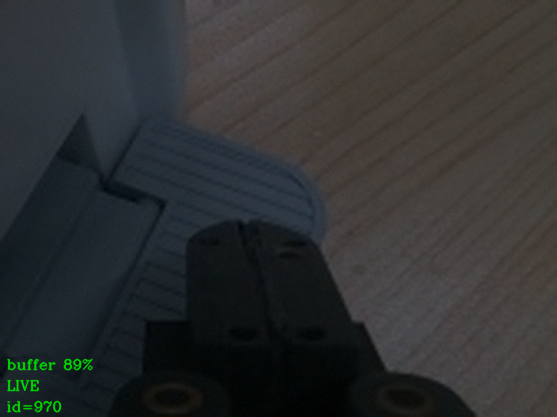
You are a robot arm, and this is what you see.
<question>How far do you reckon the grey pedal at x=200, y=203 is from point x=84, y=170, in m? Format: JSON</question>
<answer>{"answer_m": 0.021}</answer>
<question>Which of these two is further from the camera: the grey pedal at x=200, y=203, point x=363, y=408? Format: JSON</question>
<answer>{"answer": "grey pedal at x=200, y=203"}</answer>
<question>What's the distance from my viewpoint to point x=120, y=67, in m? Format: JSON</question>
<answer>{"answer_m": 0.118}</answer>
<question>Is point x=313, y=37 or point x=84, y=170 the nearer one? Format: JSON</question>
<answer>{"answer": "point x=84, y=170"}</answer>
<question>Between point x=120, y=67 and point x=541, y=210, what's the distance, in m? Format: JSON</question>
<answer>{"answer_m": 0.082}</answer>
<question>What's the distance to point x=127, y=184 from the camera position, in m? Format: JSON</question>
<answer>{"answer_m": 0.126}</answer>
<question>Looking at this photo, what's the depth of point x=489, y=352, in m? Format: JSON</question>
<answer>{"answer_m": 0.126}</answer>
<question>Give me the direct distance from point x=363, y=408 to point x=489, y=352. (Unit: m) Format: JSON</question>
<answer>{"answer_m": 0.063}</answer>
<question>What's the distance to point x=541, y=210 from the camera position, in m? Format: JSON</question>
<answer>{"answer_m": 0.142}</answer>
